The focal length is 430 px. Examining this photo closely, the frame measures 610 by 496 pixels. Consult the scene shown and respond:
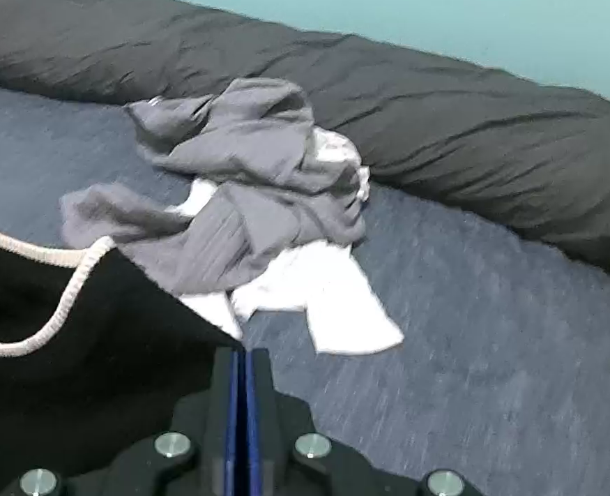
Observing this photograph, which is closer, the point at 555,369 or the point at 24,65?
the point at 555,369

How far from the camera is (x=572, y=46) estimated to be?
2.536ft

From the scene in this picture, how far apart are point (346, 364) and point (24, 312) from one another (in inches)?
14.57

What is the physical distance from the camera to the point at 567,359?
0.538 m

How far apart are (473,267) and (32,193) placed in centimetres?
71.2

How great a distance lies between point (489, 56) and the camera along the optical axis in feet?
2.799

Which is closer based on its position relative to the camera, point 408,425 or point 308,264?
point 408,425

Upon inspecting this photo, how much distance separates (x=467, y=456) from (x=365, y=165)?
1.667ft

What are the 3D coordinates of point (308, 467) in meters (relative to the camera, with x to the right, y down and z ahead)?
(0.002, 0.043, 0.076)

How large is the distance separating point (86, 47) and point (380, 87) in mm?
610

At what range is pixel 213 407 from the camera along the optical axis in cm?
9.4

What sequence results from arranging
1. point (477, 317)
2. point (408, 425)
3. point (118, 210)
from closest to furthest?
point (408, 425) → point (118, 210) → point (477, 317)

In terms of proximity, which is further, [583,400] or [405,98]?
[405,98]

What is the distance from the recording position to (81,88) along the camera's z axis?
76.7 centimetres

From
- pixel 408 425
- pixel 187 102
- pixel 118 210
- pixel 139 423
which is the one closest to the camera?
pixel 139 423

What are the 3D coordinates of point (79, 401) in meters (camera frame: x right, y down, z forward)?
(-0.091, 0.064, 0.150)

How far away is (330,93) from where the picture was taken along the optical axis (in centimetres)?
74.9

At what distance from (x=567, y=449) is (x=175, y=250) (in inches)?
22.37

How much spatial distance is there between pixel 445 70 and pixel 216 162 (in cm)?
51.3

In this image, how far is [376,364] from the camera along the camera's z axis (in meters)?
0.482

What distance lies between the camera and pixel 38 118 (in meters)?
0.732

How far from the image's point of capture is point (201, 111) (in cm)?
65.7

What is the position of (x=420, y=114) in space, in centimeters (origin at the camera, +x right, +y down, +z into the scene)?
(21.0, -23.5, 72.1)
